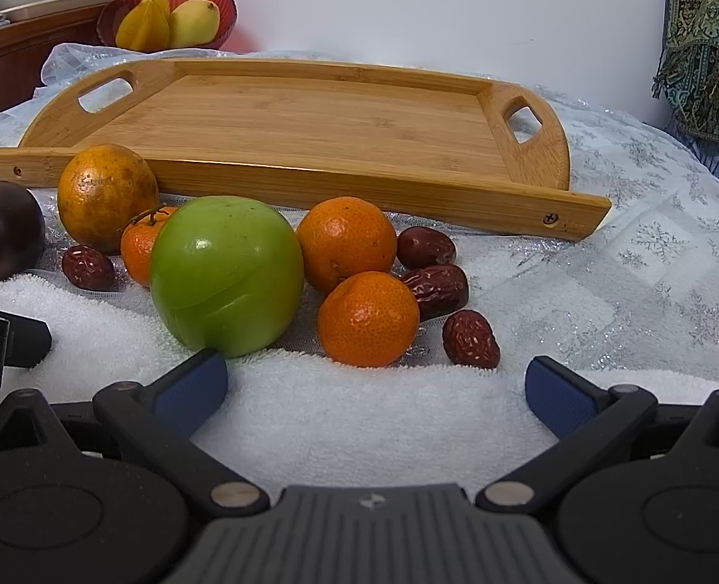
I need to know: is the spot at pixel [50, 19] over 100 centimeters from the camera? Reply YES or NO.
NO

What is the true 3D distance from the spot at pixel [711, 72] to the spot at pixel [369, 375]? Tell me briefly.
Somewhere around 66.8 centimeters.

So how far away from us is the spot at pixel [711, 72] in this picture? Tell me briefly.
I'd say 46.7 centimeters.

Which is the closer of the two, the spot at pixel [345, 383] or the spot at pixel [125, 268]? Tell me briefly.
That would be the spot at pixel [345, 383].

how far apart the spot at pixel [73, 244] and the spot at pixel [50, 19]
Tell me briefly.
Estimated: 51.8 centimeters.

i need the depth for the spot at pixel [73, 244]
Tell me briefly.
Depth: 20.8 centimeters.

